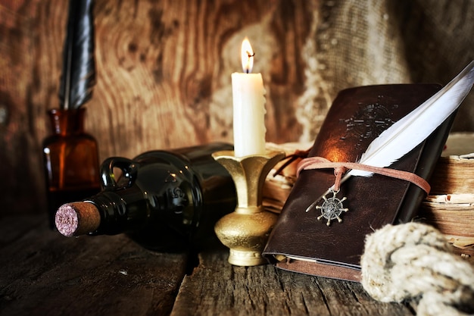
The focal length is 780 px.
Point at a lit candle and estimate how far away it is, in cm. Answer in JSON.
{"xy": [248, 107], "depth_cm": 74.1}
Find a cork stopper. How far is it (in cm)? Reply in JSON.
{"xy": [77, 218], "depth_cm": 68.7}
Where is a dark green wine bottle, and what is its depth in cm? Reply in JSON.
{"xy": [155, 198], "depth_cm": 77.4}
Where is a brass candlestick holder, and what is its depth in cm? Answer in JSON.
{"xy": [248, 207], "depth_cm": 75.7}
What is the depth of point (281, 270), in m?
0.739
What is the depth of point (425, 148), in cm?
71.1
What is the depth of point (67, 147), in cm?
97.4
